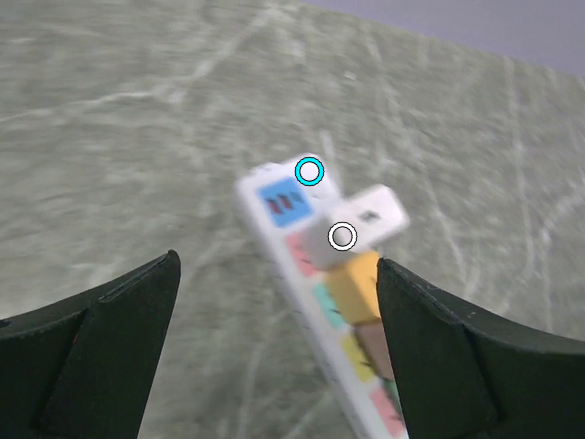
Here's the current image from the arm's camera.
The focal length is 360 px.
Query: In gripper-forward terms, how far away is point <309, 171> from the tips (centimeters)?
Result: Only counting the approach direction, point <309, 171> is forward of the fingertip plane by 13.8 centimeters.
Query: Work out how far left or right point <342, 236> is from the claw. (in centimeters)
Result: Lining my fingers up with point <342, 236> takes a sideways move of 3.7 centimeters right.
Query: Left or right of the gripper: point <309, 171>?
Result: To center on point <309, 171>, the arm must translate right.
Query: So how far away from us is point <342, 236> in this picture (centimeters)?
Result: Seen from the camera, point <342, 236> lies at a depth of 22.7 centimeters.
